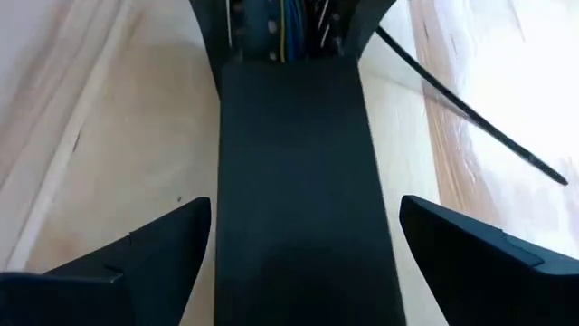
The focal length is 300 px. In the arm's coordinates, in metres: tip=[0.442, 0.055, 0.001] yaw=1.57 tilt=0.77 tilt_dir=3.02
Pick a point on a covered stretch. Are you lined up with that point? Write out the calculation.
Covered stretch: at (298, 181)
Going straight down, the gripper lands at: (317, 213)
Error right in the image ~ -0.010 m
Error up in the image ~ 0.004 m
Image right, in the arm's axes = (cos(yaw), sin(yaw)) = (cos(1.57), sin(1.57)) = (0.001, 1.000)
Image up, in the arm's axes = (-sin(yaw), cos(yaw)) = (-1.000, 0.001)
Move = error right * image right + error up * image up = -0.010 * (0.001, 1.000) + 0.004 * (-1.000, 0.001) = (-0.004, -0.010) m
Goal = tip + move = (0.442, 0.055) + (-0.004, -0.010) = (0.438, 0.045) m
Distance to move = sqrt((-0.004)**2 + (-0.010)**2) = 0.011 m
Lined up (within 0.02 m)? 0.011 < 0.02, so yes
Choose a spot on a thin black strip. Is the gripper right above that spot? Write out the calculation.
Thin black strip: at (469, 110)
Going straight down, the gripper lands at: (317, 213)
Error right in the image ~ 0.104 m
Error up in the image ~ 0.074 m
Image right, in the arm's axes = (cos(yaw), sin(yaw)) = (cos(1.57), sin(1.57)) = (0.001, 1.000)
Image up, in the arm's axes = (-sin(yaw), cos(yaw)) = (-1.000, 0.001)
Move = error right * image right + error up * image up = 0.104 * (0.001, 1.000) + 0.074 * (-1.000, 0.001) = (-0.074, 0.104) m
Goal = tip + move = (0.442, 0.055) + (-0.074, 0.104) = (0.368, 0.159) m
Distance to move = sqrt((-0.074)**2 + 0.104**2) = 0.128 m
Lined up (within 0.02 m)? 0.128 >= 0.02, so no
